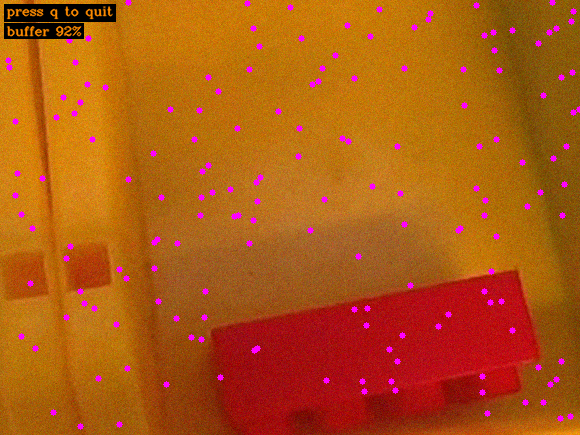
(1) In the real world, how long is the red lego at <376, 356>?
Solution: 64 mm.
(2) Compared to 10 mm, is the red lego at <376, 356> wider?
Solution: Yes.
